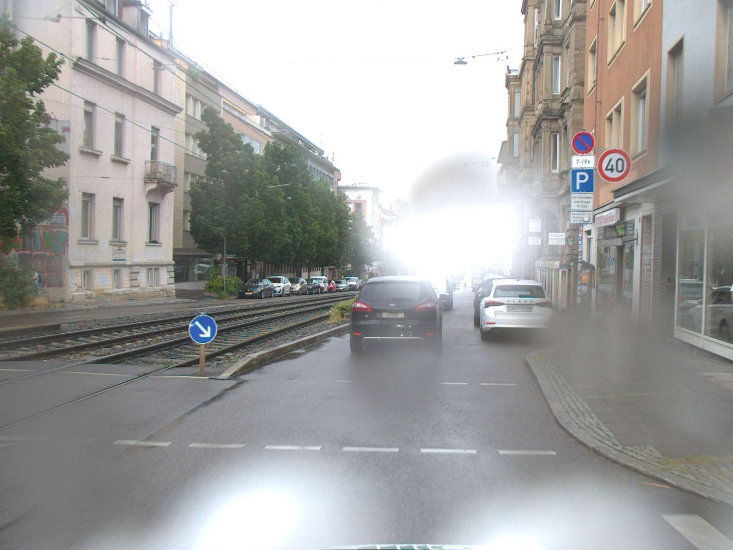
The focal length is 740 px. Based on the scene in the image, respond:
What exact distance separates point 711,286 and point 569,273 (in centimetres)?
1944

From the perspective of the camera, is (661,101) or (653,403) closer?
(653,403)

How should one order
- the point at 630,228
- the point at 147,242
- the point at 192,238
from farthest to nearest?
the point at 192,238
the point at 147,242
the point at 630,228

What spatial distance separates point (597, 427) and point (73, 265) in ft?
106

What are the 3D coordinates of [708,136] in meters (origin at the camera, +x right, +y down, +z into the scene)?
(6.12, -2.36, 13.14)

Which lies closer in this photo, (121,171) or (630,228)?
(630,228)

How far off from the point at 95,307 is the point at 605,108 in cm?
2354

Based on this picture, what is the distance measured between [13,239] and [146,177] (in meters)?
14.3

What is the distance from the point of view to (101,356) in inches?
595

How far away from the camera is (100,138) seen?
37.5m

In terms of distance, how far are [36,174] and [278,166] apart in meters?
42.1

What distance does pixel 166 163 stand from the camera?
4546cm

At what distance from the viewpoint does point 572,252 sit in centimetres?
3173

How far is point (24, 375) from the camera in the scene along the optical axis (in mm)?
11128

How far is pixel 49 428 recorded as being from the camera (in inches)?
296

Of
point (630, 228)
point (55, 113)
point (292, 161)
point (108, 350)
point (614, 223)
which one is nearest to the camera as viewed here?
point (108, 350)

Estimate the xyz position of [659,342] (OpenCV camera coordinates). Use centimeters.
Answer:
(629, 137, 1579)

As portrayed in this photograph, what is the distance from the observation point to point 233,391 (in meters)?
11.1

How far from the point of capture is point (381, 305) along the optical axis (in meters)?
13.4

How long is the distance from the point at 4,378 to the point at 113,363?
2664 millimetres

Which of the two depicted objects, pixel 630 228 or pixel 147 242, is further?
pixel 147 242

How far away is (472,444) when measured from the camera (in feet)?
22.4

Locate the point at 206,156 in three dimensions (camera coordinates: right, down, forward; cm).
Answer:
(-1337, -944, 6203)
